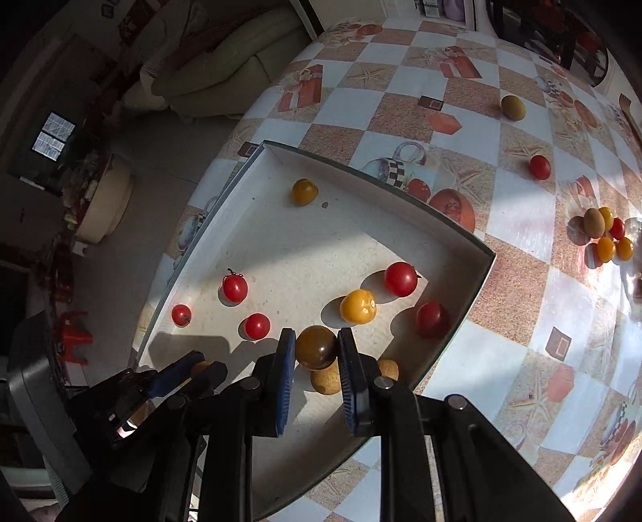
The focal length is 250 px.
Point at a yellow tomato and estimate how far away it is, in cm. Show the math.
Location: (358, 306)
Endpoints: (339, 313), (374, 302)
Size in pixels = √((374 - 339)² + (313 - 302)²) = 37 px
True size ≈ 2.4 cm
Distance = focal length · true size / size in pixels = 250 · 2.4 / 37 = 16.2 cm
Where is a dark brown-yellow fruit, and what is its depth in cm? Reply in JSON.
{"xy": [316, 346], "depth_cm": 11.1}
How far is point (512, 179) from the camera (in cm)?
14.7
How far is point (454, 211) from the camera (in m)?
0.164
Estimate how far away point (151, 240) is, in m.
1.265
